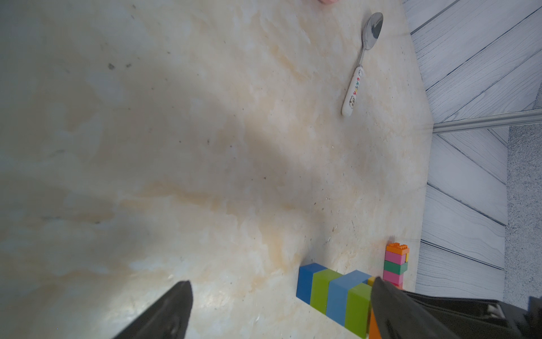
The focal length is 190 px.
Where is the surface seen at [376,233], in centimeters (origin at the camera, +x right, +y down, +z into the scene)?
(20.5, 11.7, 35.7)

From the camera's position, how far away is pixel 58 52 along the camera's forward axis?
0.092 m

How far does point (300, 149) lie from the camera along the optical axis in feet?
0.675

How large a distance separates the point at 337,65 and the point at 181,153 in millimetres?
226

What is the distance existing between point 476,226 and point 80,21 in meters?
0.960

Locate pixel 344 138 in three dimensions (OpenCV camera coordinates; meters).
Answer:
(0.106, -0.040, 0.269)

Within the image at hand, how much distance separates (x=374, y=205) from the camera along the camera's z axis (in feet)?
1.142

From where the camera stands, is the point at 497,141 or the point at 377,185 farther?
the point at 497,141

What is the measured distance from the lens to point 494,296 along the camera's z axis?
53.2 centimetres

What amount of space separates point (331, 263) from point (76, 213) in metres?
0.256

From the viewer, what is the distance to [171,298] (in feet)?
0.259

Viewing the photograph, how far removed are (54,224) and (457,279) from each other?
0.938 meters

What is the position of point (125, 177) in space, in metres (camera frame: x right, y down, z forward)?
(-0.079, 0.004, 0.106)

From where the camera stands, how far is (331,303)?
0.175 metres

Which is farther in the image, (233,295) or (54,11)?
(233,295)

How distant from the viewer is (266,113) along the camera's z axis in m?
0.173

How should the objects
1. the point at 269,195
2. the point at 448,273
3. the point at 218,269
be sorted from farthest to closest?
the point at 448,273 → the point at 269,195 → the point at 218,269

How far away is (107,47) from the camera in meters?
0.103

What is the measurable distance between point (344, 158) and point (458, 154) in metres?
0.717

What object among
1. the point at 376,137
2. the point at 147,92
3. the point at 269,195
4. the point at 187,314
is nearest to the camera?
the point at 187,314

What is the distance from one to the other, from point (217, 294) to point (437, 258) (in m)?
0.828

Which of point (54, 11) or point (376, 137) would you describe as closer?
point (54, 11)

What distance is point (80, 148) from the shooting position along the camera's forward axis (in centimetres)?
9.6
